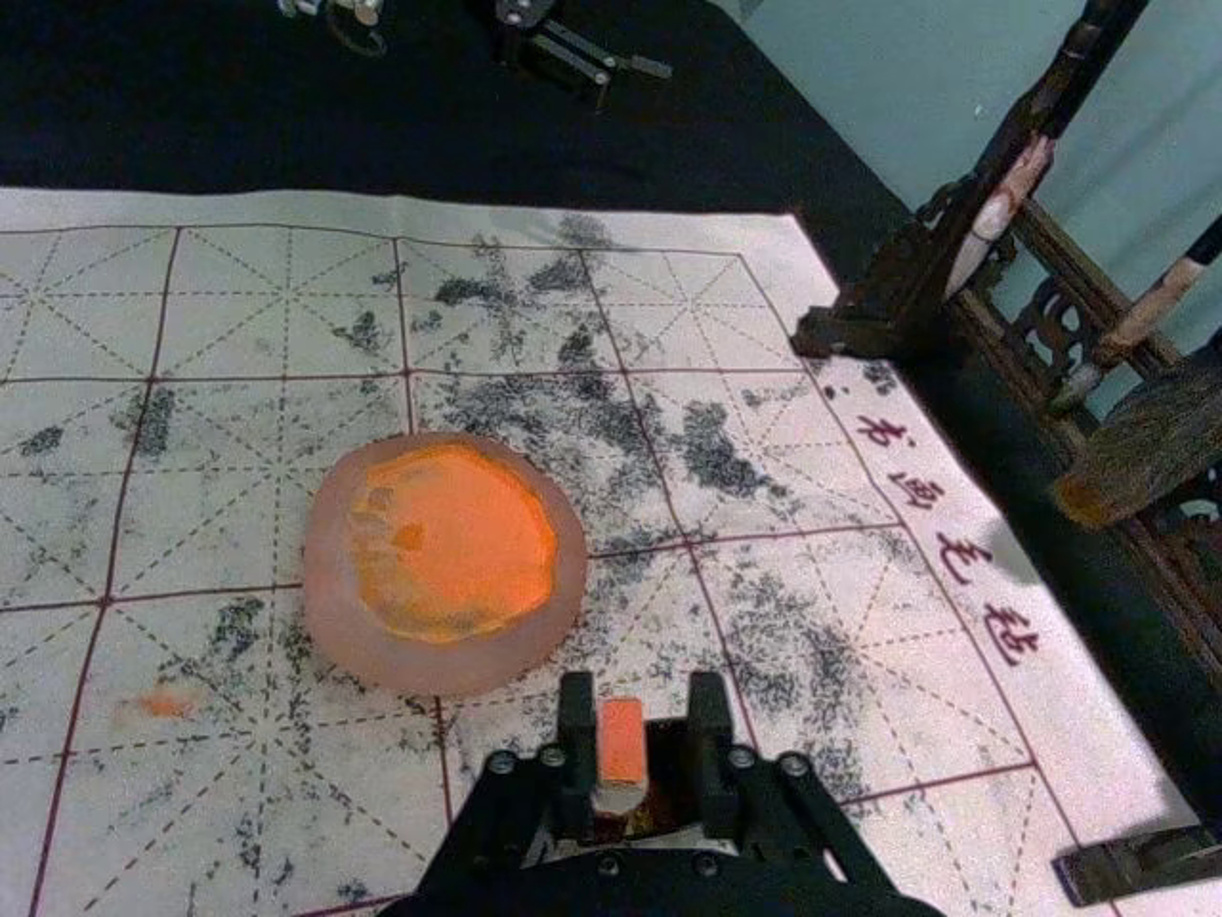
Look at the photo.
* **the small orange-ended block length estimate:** 0.021 metres
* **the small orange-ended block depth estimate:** 0.139 metres
